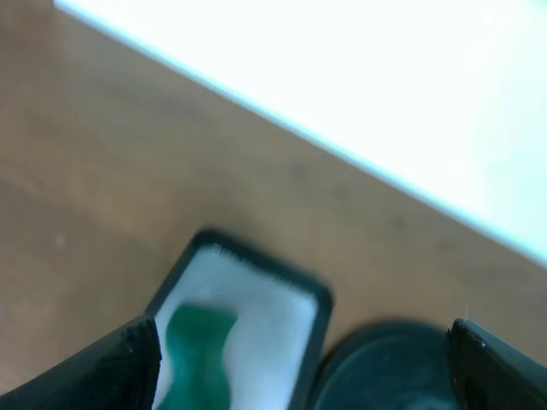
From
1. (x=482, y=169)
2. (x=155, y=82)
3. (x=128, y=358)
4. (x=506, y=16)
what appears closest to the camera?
(x=128, y=358)

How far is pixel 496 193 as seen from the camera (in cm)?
63.0

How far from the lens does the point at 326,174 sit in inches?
25.82

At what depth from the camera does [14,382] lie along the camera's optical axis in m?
0.348

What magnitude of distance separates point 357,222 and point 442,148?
0.636 ft

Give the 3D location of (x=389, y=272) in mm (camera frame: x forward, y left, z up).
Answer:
(562, -180, -105)

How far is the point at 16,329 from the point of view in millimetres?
373

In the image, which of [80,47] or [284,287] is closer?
[284,287]

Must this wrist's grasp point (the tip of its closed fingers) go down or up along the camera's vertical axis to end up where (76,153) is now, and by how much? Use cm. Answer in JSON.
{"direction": "up", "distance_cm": 10.4}

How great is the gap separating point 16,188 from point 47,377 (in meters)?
0.479

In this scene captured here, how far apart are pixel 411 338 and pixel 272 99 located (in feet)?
1.461

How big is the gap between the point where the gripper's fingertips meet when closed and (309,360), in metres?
0.359

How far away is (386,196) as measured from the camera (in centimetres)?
67.2

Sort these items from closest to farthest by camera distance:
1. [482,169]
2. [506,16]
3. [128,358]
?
[128,358], [506,16], [482,169]

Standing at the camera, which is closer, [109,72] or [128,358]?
[128,358]

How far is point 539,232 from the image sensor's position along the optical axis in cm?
65.7

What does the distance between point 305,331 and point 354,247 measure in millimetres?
171

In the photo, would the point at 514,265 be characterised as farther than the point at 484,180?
Yes

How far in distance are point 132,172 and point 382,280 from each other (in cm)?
39.2

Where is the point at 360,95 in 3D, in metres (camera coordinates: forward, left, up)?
(0.593, -0.142, 0.179)

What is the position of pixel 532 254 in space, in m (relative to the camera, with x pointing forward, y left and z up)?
(0.695, -0.518, -0.099)

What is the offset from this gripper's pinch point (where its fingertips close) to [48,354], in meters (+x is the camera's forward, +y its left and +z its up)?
(0.273, 0.221, -0.109)

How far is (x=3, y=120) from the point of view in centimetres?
51.5

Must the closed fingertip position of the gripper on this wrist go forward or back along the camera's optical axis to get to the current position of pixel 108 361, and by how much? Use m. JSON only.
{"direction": "back", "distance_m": 0.020}

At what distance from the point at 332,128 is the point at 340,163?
70 mm

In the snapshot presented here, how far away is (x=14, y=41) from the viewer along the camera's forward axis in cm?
61.1

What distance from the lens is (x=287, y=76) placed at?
61.5cm
